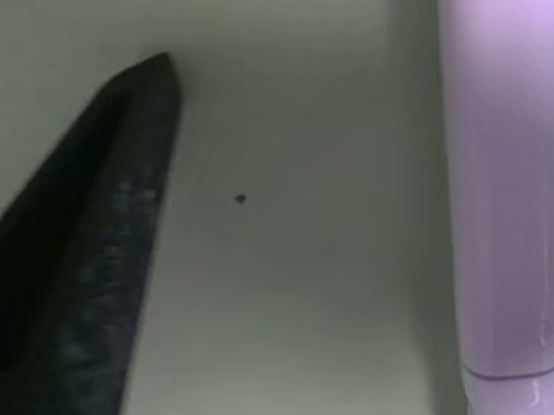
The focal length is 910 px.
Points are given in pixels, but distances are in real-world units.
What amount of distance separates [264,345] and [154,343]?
1.8 cm

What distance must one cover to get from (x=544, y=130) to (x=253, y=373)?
2.67 inches

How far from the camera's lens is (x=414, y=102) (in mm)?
129

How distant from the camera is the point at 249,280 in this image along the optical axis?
14.7cm

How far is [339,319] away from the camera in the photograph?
0.150m

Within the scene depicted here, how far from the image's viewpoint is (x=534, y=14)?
0.349 ft

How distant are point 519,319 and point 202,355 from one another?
0.054 m

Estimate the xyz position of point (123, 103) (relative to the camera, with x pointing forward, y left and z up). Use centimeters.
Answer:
(11.1, 1.8, 1.3)

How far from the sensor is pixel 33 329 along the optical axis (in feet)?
0.278

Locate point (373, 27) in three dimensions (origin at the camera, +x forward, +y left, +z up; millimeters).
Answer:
(124, -14, 25)

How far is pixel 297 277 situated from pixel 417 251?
0.064ft

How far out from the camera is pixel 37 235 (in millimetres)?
94

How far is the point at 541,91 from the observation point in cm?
11.2

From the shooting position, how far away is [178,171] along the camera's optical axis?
0.452 ft

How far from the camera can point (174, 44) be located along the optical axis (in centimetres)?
12.7

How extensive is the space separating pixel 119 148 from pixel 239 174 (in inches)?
1.35

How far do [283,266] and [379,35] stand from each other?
41 mm

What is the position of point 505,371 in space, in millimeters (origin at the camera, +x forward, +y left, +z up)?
(133, -34, -24)
